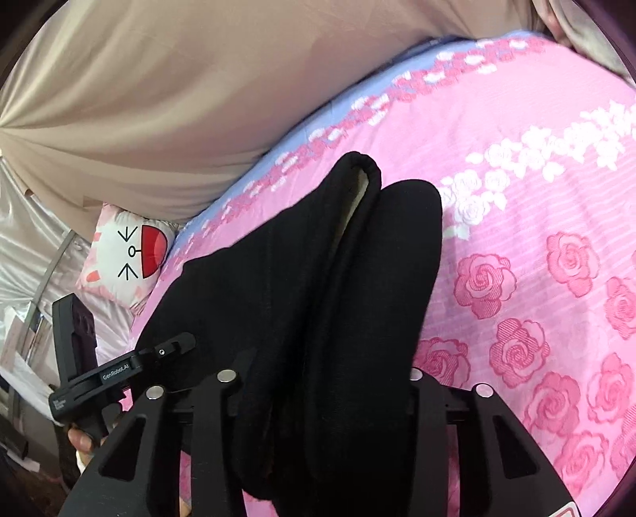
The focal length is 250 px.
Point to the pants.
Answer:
(318, 278)

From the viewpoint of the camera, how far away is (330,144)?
33.9 centimetres

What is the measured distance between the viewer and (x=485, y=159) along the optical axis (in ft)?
0.47

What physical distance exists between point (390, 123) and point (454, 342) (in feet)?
0.88

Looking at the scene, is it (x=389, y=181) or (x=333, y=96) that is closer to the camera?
(x=389, y=181)

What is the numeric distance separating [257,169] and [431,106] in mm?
408

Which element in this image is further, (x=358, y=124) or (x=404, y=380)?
(x=358, y=124)

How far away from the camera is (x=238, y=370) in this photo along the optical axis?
8.9 centimetres

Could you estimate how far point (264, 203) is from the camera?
0.39 metres

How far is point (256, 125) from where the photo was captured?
0.43 meters

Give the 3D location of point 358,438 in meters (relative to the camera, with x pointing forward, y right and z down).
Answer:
(0.063, 0.013, 0.054)

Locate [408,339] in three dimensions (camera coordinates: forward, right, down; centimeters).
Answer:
(8.7, 3.5, 2.7)

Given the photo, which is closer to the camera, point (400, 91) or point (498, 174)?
point (498, 174)

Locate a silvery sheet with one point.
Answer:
(28, 238)

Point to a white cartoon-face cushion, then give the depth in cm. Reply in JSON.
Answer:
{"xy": [127, 254], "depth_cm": 65.5}

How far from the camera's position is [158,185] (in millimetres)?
548

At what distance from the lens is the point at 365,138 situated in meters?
0.28

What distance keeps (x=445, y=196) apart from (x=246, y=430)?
0.18 metres

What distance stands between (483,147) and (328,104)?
0.38m

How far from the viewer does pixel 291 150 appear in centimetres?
44.0
